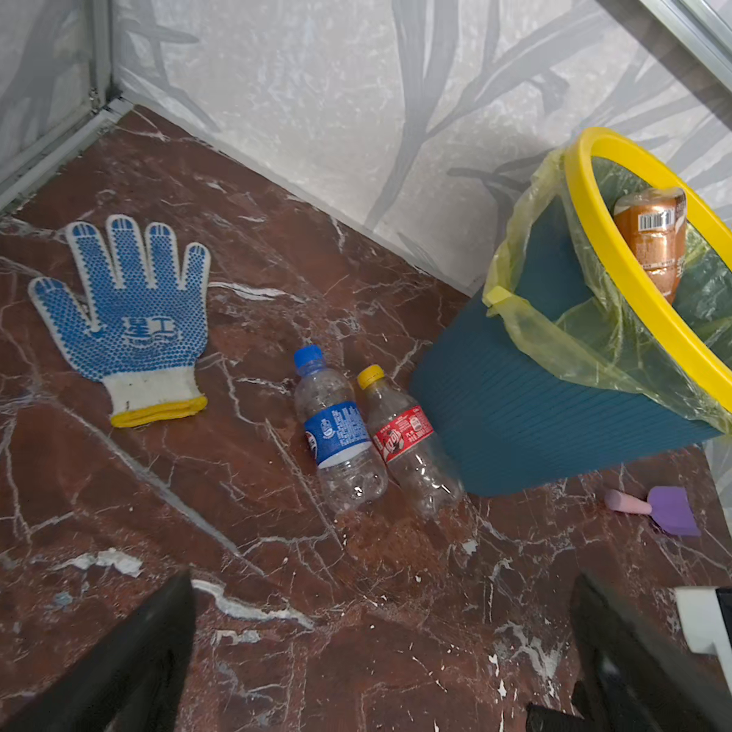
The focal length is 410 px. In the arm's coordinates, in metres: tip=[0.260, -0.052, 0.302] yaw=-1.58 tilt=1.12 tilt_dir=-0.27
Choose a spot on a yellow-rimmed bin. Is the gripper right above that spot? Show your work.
Yellow-rimmed bin: at (573, 377)
Spot straight below the gripper: (193, 645)
Gap right in the picture ~ 0.180 m
Gap up in the picture ~ 0.139 m
Picture right, in the arm's axes = (cos(yaw), sin(yaw)) = (cos(-1.58), sin(-1.58)) = (-0.009, -1.000)
Picture up, in the arm's axes = (-sin(yaw), cos(yaw)) = (1.000, -0.009)
Move = gap right * picture right + gap up * picture up = 0.180 * (-0.009, -1.000) + 0.139 * (1.000, -0.009) = (0.137, -0.181) m
Goal = tip + move = (0.260, -0.052) + (0.137, -0.181) = (0.397, -0.233) m
Distance to move = sqrt(0.137**2 + (-0.181)**2) = 0.227 m
Lined up (within 0.02 m)? 0.227 >= 0.02, so no
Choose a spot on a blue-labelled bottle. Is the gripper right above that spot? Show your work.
Blue-labelled bottle: at (354, 479)
Spot straight below the gripper: (193, 645)
Gap right in the picture ~ 0.102 m
Gap up in the picture ~ 0.118 m
Picture right, in the arm's axes = (cos(yaw), sin(yaw)) = (cos(-1.58), sin(-1.58)) = (-0.009, -1.000)
Picture up, in the arm's axes = (-sin(yaw), cos(yaw)) = (1.000, -0.009)
Move = gap right * picture right + gap up * picture up = 0.102 * (-0.009, -1.000) + 0.118 * (1.000, -0.009) = (0.117, -0.103) m
Goal = tip + move = (0.260, -0.052) + (0.117, -0.103) = (0.377, -0.155) m
Distance to move = sqrt(0.117**2 + (-0.103)**2) = 0.156 m
Lined up (within 0.02 m)? 0.156 >= 0.02, so no
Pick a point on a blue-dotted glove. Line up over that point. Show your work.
Blue-dotted glove: at (134, 341)
Spot straight below the gripper: (193, 645)
Gap right in the picture ~ -0.105 m
Gap up in the picture ~ 0.224 m
Picture right, in the arm's axes = (cos(yaw), sin(yaw)) = (cos(-1.58), sin(-1.58)) = (-0.009, -1.000)
Picture up, in the arm's axes = (-sin(yaw), cos(yaw)) = (1.000, -0.009)
Move = gap right * picture right + gap up * picture up = -0.105 * (-0.009, -1.000) + 0.224 * (1.000, -0.009) = (0.225, 0.103) m
Goal = tip + move = (0.260, -0.052) + (0.225, 0.103) = (0.485, 0.051) m
Distance to move = sqrt(0.225**2 + 0.103**2) = 0.247 m
Already lined up (within 0.02 m)? 0.247 >= 0.02, so no
